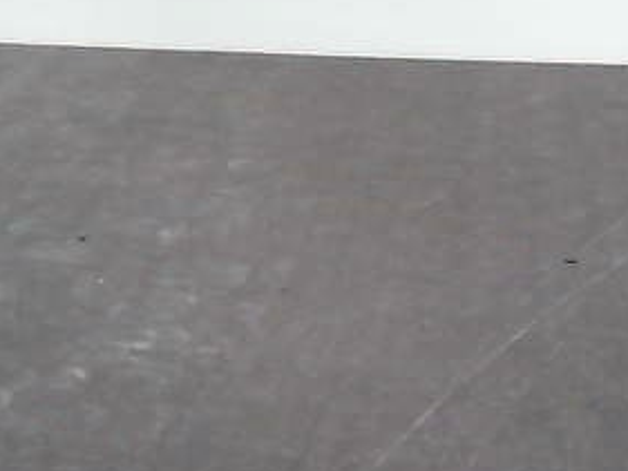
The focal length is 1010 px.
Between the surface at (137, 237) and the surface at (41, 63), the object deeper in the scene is the surface at (41, 63).
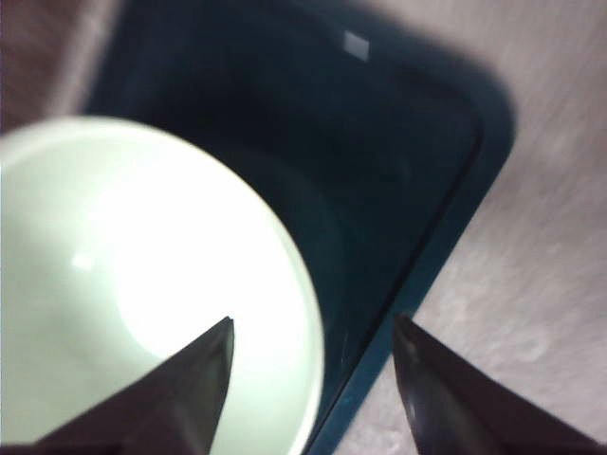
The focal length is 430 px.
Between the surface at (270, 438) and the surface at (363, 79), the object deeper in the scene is the surface at (363, 79).
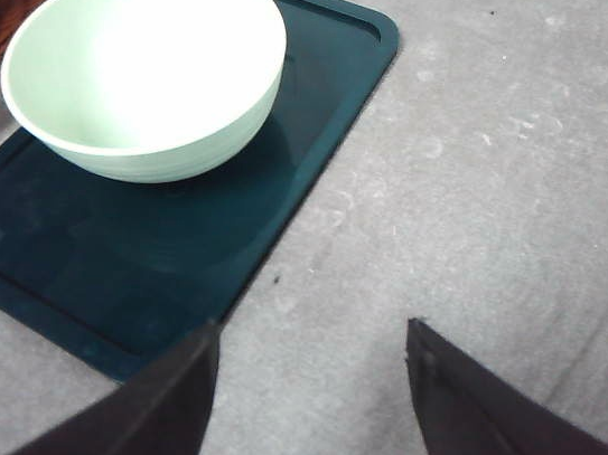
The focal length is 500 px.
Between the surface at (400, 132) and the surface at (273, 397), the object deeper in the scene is the surface at (400, 132).
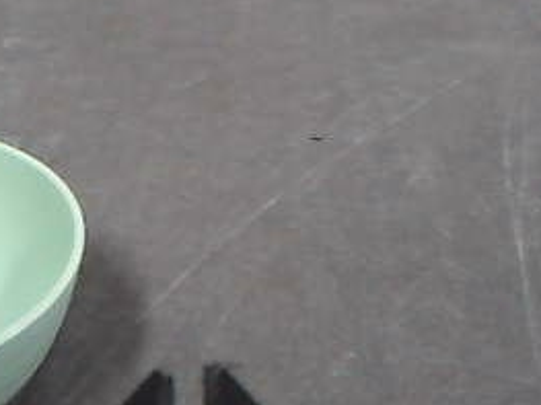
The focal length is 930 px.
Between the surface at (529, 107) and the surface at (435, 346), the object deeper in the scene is the surface at (529, 107).
